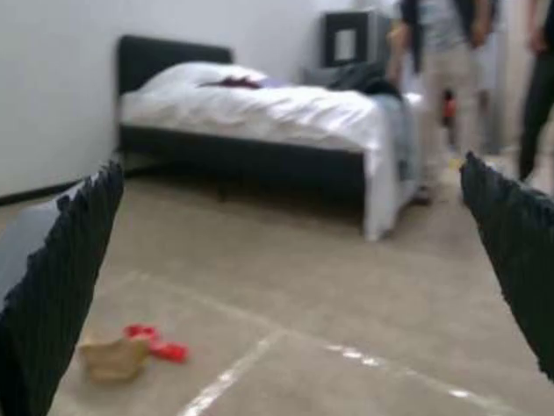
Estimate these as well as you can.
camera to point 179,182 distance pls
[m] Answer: 3.250 m
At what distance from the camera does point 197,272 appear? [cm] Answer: 178.2 cm
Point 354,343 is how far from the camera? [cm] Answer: 134.3 cm
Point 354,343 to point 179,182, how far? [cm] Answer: 219.5 cm
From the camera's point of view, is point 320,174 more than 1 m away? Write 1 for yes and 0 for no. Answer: 1
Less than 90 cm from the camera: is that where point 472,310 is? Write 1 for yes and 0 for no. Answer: 0
